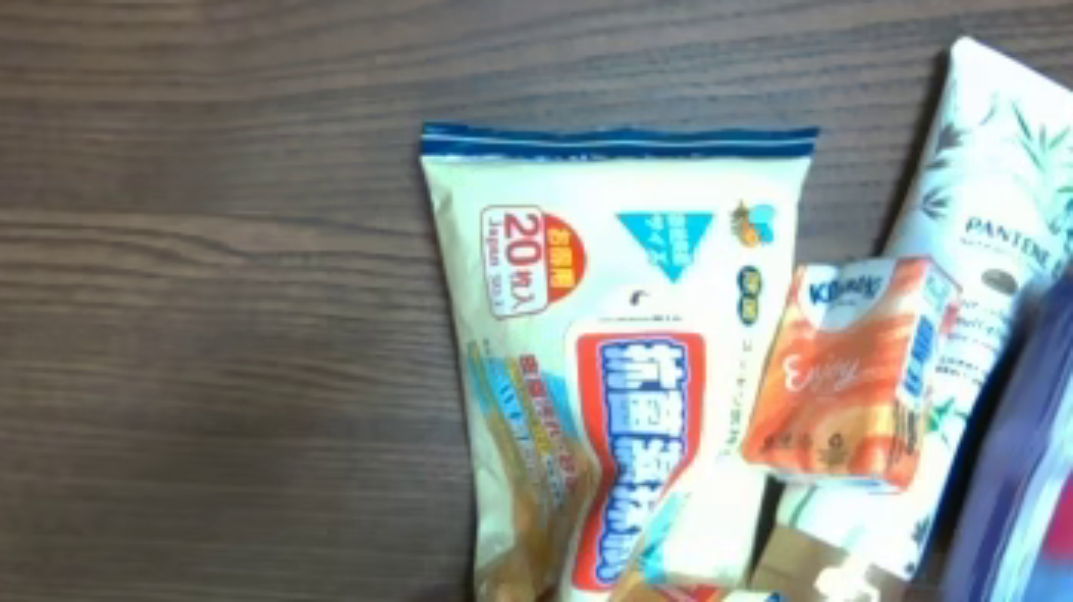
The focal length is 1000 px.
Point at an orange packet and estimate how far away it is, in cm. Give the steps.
Pixel: (872, 307)
Edges: (775, 347), (926, 386)
Size in the image = √((926 − 775)² + (386 − 347)²) = 156 px
Physical size ≈ 5.0 cm
Depth = focal length × physical size ÷ size in the image = 1000 × 5.0 ÷ 156 = 32.1 cm
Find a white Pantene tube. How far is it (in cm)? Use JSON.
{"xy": [1028, 151], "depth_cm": 34.2}
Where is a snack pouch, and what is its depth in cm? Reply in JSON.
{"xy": [619, 227], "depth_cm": 32.8}
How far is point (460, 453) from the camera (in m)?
0.365
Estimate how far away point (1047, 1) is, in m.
0.362
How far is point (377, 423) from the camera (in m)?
0.364
